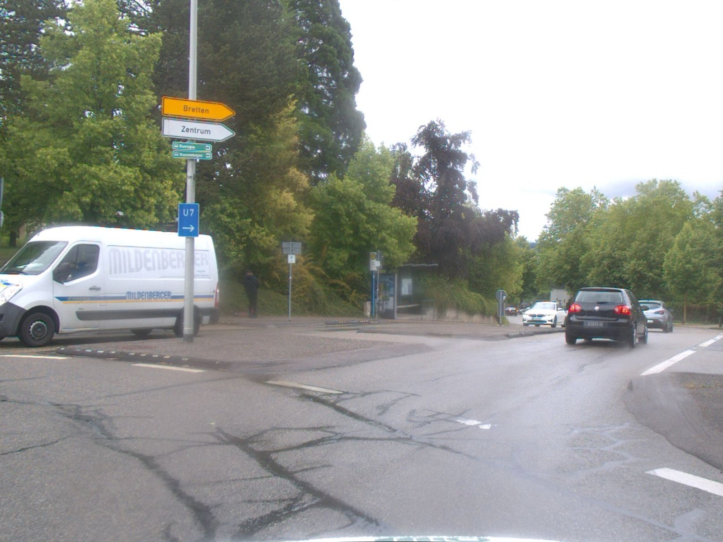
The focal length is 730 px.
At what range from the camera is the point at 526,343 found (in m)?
18.7

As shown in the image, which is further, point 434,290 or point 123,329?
point 434,290

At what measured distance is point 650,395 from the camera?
341 inches

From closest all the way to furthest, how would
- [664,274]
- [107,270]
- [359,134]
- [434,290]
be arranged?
[107,270] → [434,290] → [359,134] → [664,274]

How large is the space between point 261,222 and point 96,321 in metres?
17.5

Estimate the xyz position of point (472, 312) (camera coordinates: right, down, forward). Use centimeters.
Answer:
(788, 281, 5142)

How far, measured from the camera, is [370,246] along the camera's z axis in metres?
38.8

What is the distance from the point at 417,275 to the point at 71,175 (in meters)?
26.2

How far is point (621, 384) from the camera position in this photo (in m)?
10.3

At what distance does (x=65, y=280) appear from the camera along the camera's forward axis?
49.4 ft

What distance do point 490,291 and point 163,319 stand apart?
140 feet

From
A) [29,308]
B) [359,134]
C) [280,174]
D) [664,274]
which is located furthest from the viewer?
[664,274]

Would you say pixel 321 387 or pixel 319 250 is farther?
pixel 319 250

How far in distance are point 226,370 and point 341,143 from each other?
36979mm

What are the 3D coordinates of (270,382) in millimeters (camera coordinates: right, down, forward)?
(-1250, 1465, 10115)

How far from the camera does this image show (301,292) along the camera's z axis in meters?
33.4

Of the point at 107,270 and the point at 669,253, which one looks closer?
the point at 107,270

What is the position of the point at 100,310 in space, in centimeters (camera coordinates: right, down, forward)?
(-551, 80, 1568)

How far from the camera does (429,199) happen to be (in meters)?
48.0

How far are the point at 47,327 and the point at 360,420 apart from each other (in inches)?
373

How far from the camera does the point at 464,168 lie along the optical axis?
161ft

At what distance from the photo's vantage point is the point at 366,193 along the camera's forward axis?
39.0m

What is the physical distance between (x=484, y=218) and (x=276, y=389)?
41.6 meters
